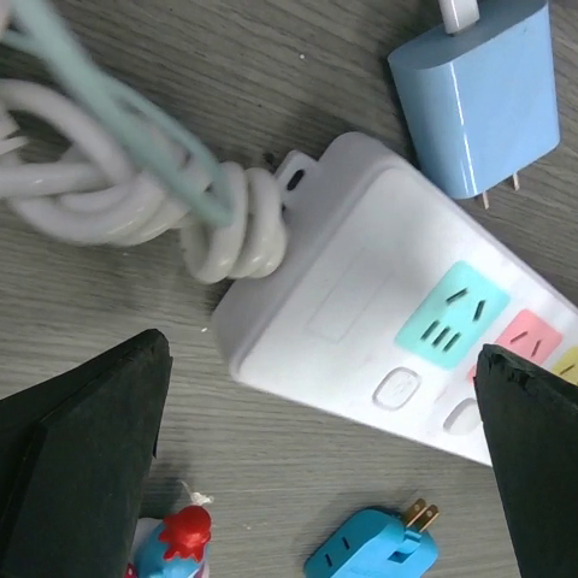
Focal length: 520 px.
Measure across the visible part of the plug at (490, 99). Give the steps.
Real size ≈ 4.4 cm
Edge pixels: (403, 108), (555, 94)
Apparent size = √((555 - 403)² + (108 - 94)²) = 153 px
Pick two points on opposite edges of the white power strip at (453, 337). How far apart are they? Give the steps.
Real size ≈ 7.2 cm
Edge pixels: (377, 427), (521, 260)
Apparent size = √((521 - 377)² + (427 - 260)²) = 221 px
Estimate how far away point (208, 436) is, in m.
0.196
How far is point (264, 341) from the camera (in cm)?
14.0
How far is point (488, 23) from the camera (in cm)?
13.5
